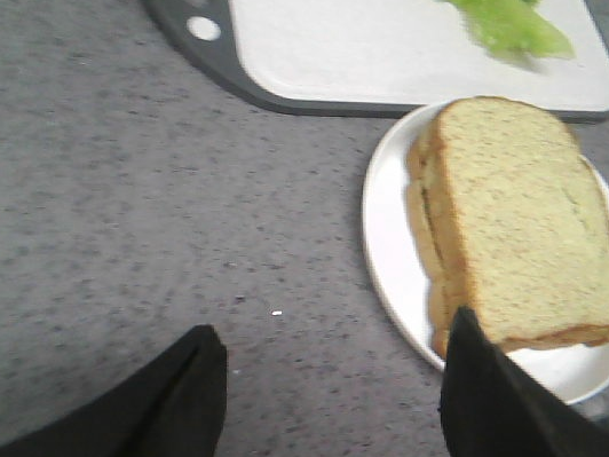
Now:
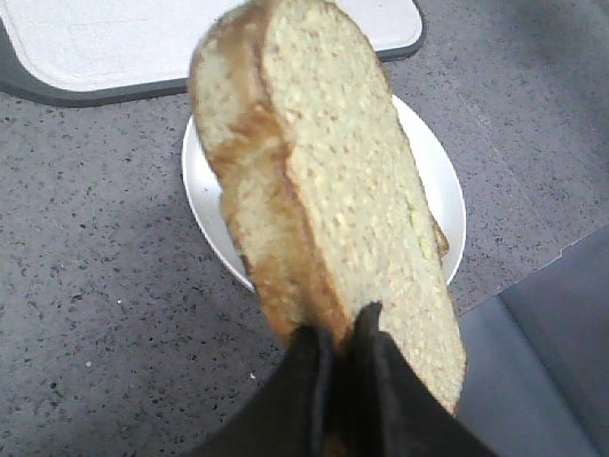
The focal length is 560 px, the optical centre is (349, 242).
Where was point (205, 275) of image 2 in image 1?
[362, 305]
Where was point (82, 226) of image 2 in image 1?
[260, 229]
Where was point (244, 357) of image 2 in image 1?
[384, 405]
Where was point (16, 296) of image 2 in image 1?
[186, 284]
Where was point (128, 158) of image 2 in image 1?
[315, 171]
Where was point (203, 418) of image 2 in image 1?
[334, 456]
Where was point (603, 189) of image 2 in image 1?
out of view
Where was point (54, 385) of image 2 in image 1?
hidden
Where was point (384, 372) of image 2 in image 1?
on the gripper
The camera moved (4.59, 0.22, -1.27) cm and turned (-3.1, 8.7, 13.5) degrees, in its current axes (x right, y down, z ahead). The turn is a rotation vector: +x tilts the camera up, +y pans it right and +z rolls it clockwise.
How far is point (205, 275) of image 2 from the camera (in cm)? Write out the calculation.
In image 1: (362, 305)
Lens distortion: small
Without the rotation = (362, 305) rotated by (3.1, -8.7, -13.5) degrees = (288, 280)
Shift in x = 288 - 205 = 83 px
Pixels from centre = 288 - 349 = -61 px
Depth = (focal length · move right - pixels from centre · move ahead) / shift = (560 · 4.59 - (-61) · (-1.27)) / 83 = (2570.4 - 77.47) / 83 = 2492.93 / 83 = 30.0 cm
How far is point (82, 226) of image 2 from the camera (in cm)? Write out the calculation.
In image 1: (260, 229)
Lens distortion: small
Without the rotation = (260, 229) rotated by (3.1, -8.7, -13.5) degrees = (166, 230)
Shift in x = 166 - 82 = 84 px
Pixels from centre = 166 - 349 = -183 px
Depth = (focal length · move right - pixels from centre · move ahead) / shift = (560 · 4.59 - (-183) · (-1.27)) / 84 = (2570.4 - 232.41) / 84 = 2337.99 / 84 = 27.8 cm
